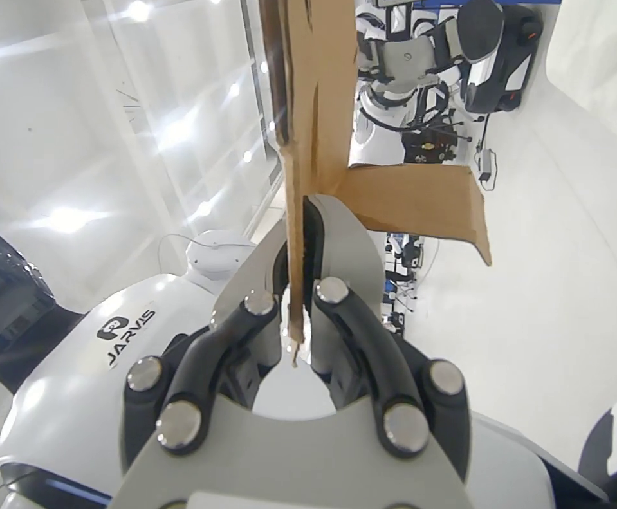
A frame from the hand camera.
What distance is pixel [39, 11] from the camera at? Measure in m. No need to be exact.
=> Around 2.93 m.
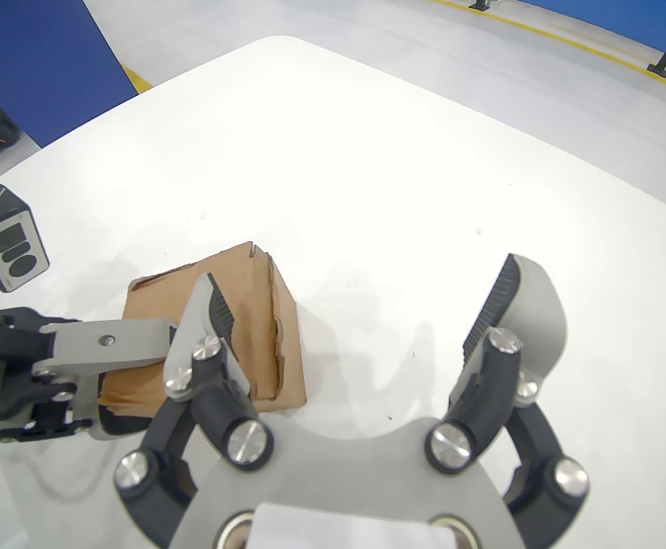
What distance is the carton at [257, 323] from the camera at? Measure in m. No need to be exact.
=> Around 0.15 m.
